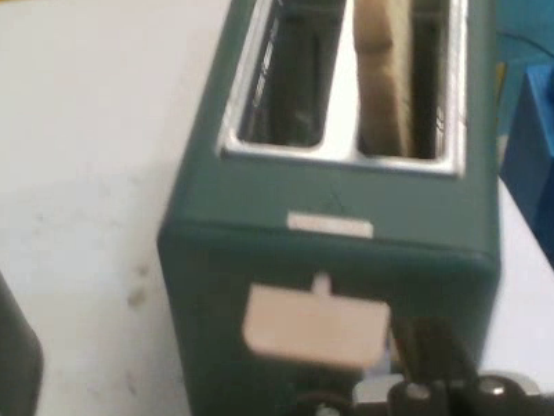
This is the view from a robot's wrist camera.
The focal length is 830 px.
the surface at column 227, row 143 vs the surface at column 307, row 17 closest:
The surface at column 227, row 143
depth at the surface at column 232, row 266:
31.2 cm
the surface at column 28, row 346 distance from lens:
42.8 cm
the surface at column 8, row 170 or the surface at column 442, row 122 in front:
The surface at column 442, row 122
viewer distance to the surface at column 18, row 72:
63.8 cm
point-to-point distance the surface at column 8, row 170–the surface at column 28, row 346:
17.7 cm
